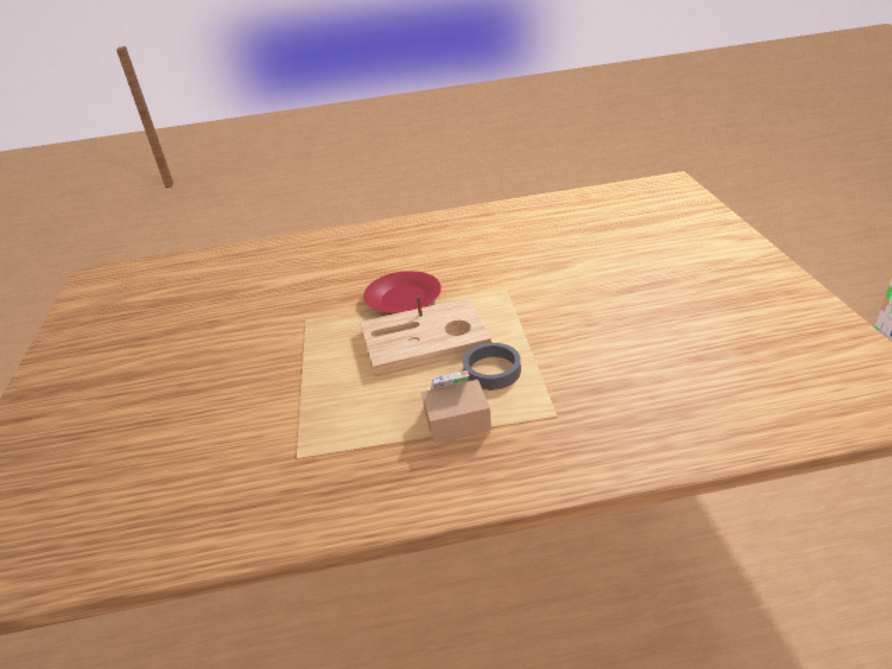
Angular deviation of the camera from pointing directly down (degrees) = 54 degrees
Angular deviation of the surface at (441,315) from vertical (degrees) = 90 degrees
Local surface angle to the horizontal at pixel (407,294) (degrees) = 0 degrees
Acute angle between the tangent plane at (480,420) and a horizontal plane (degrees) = 90 degrees
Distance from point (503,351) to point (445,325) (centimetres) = 12.4 cm
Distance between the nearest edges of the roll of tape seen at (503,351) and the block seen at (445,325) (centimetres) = 0.9 cm
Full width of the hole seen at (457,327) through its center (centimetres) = 4.7 cm
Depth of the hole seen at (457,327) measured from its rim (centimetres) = 2.1 cm
